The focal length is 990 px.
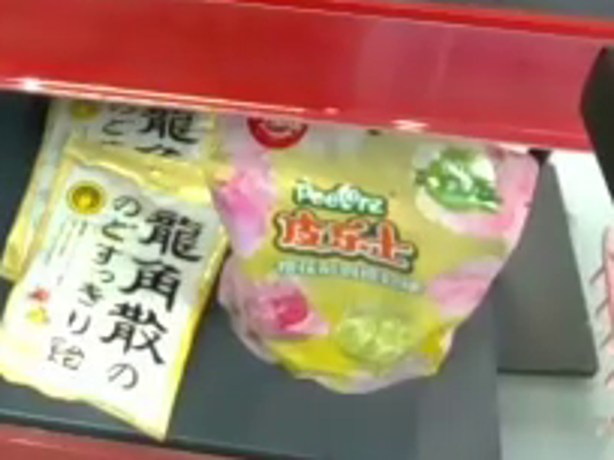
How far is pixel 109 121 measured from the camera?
67.8cm

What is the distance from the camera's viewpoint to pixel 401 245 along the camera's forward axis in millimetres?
562

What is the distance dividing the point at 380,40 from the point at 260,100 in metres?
0.036

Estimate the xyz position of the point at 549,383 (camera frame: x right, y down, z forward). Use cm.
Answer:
(23.5, 15.0, 107.1)

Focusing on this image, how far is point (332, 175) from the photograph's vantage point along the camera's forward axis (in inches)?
21.73

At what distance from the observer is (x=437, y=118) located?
28.2 centimetres

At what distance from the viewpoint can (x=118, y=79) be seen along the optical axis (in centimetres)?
26.9

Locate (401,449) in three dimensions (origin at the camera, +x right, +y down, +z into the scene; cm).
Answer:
(5.3, 13.0, 62.7)

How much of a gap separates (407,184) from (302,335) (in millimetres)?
115

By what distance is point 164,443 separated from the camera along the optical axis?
605mm

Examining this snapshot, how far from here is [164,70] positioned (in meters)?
0.268

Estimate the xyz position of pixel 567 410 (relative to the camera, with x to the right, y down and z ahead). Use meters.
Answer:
(0.252, 0.177, 1.076)

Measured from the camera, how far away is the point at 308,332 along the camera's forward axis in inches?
23.60

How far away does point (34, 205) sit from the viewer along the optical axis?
645 millimetres
